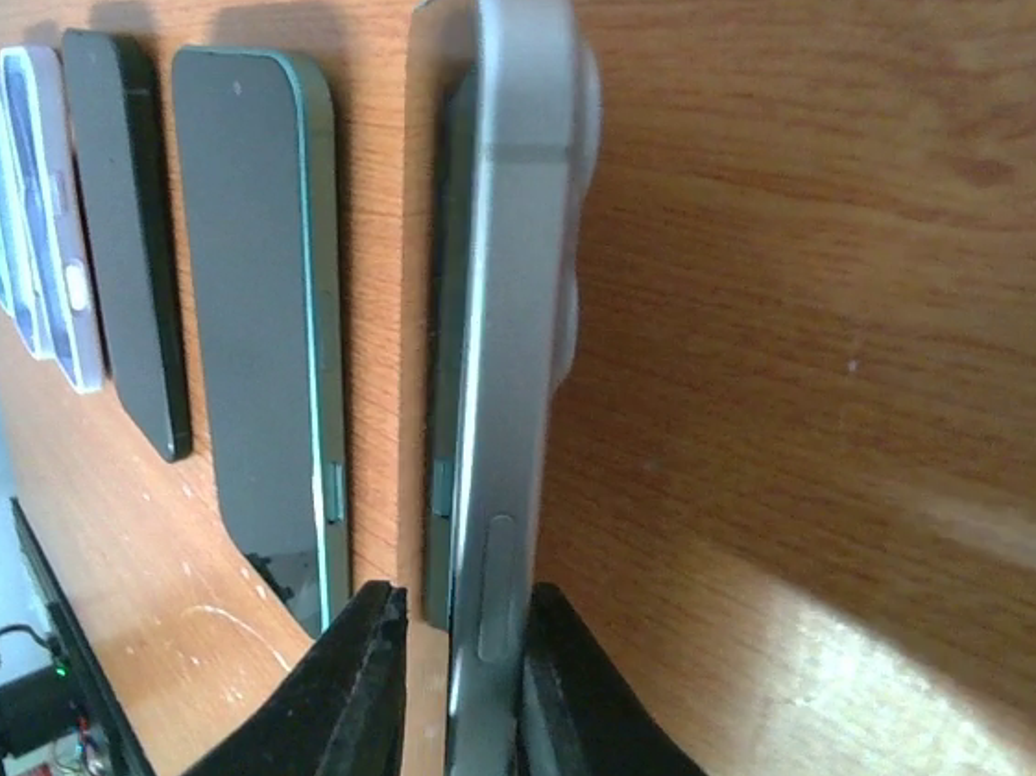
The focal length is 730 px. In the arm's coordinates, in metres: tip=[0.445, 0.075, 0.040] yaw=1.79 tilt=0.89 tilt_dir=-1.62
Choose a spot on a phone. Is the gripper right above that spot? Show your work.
Phone: pixel (253, 109)
Where the gripper would land: (603, 541)
Error right in the image ≈ -0.084 m
Error up in the image ≈ 0.069 m
Image right, in the arm's axes = (cos(yaw), sin(yaw)) = (cos(1.79), sin(1.79)) = (-0.217, 0.976)
Image up, in the arm's axes = (-sin(yaw), cos(yaw)) = (-0.976, -0.217)
Move = error right · image right + error up · image up = -0.084 · (-0.217, 0.976) + 0.069 · (-0.976, -0.217) = (-0.049, -0.097) m
Goal = tip + move = (0.445, 0.075) + (-0.049, -0.097) = (0.396, -0.022) m
Length of the move = √((-0.049)² + (-0.097)²) = 0.109 m
Lined up (within 0.02 m)? 0.109 ≥ 0.02, so no
